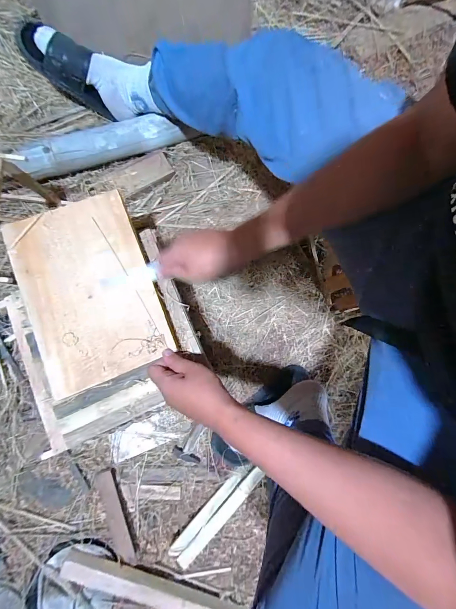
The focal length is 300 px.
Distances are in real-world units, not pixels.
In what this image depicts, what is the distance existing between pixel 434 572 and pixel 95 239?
534 mm

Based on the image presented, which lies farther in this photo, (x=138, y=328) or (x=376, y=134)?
(x=138, y=328)

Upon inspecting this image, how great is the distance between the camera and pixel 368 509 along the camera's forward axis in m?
0.27

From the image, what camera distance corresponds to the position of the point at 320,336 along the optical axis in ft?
2.44

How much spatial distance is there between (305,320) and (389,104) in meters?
0.46

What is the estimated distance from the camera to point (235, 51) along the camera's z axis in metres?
0.45

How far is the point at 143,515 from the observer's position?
2.280 ft

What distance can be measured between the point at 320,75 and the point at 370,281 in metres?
0.31

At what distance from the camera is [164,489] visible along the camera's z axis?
704mm

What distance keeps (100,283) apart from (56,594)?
66.1 centimetres

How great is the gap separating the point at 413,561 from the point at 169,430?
0.56 m

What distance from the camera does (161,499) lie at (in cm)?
70.4

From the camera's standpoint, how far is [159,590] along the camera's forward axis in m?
0.67

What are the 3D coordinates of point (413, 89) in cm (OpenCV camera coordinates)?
(54.1, -62.8, 85.3)

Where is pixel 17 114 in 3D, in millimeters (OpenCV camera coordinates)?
(-530, -478, 709)

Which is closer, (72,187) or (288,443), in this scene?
(288,443)

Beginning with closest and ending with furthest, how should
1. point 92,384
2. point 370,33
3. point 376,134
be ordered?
point 376,134
point 92,384
point 370,33

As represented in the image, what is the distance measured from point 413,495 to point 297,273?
0.54 m

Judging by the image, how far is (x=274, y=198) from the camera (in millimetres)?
761

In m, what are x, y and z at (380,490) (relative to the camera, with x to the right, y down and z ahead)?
(0.137, 0.166, 0.278)

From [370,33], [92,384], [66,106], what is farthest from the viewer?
[370,33]

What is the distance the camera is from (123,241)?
0.47 metres

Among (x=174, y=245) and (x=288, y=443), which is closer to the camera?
(x=288, y=443)
